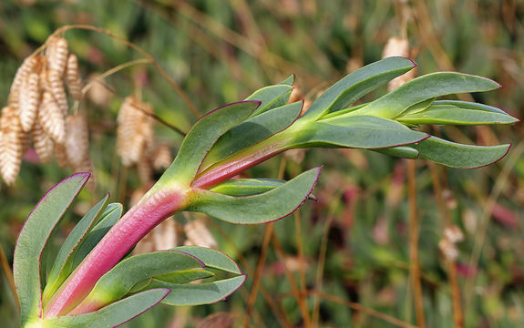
what is distance of the magenta stem segment at pixel (x=115, y=247) to the camera
Give it in m. Roughly is fine.
About 0.21 m
what is distance of the green succulent leaf at pixel (x=426, y=92) to the camera
Give it in m. Roughly is fine.
About 0.23 m
Figure out the length of the green succulent leaf at pixel (x=426, y=92). Give it in m. Roughly is fine.
About 0.04 m
Measure the magenta stem segment at pixel (x=115, y=247) for me, longest side. Give it in m. Roughly is fine.
About 0.04 m
Distance between the magenta stem segment at pixel (x=115, y=247) and the green succulent leaf at pixel (x=426, y=92) please
Give it in m. Roughly is fine.
About 0.08 m
